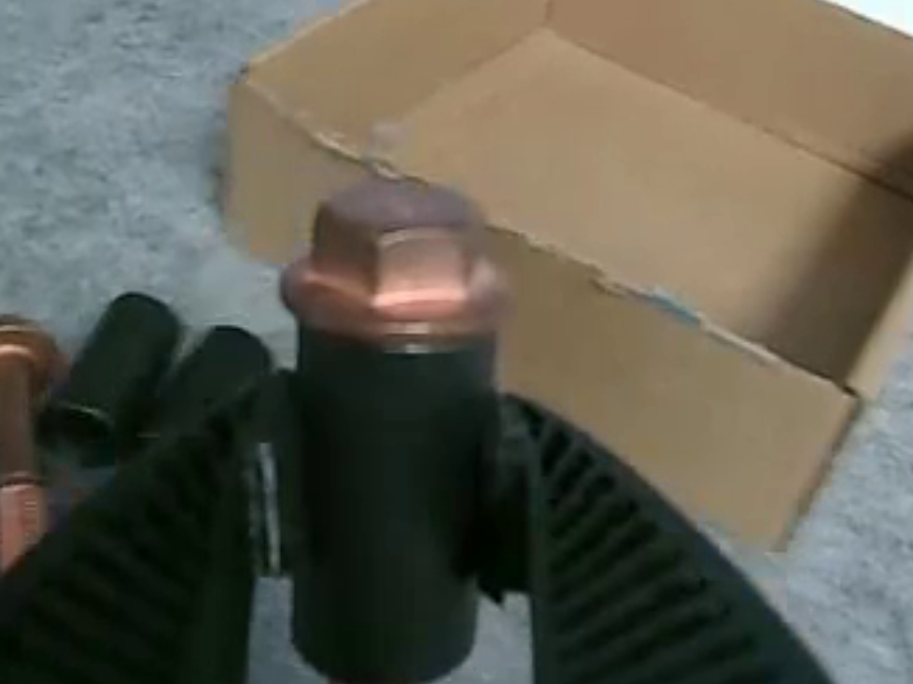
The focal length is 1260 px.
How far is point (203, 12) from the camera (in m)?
0.39
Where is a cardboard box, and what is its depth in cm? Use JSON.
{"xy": [723, 172], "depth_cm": 36.7}
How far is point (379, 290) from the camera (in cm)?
10.9
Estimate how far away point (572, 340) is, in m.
0.26
